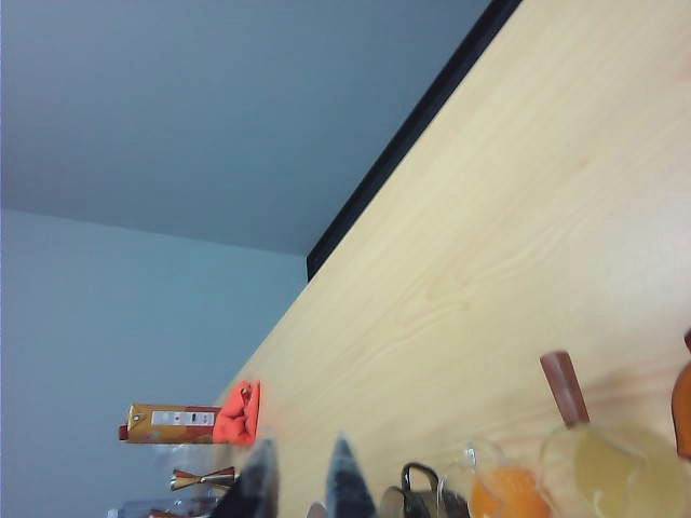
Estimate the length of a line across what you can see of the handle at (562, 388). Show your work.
Real span ≈ 1.6 cm
Opposite edges: (552, 392), (578, 384)
Span in the image = √((578 - 552)² + (392 - 384)²) = 27 px
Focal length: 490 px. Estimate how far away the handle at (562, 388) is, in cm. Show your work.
Distance = focal length · real span / span in the image = 490 · 1.6 / 27 = 29.0 cm
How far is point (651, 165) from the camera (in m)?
0.324
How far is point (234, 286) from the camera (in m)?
2.421
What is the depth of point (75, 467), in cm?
170.9
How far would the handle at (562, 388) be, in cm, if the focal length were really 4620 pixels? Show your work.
Distance = focal length · real span / span in the image = 4620 · 1.6 / 27 = 273.8 cm
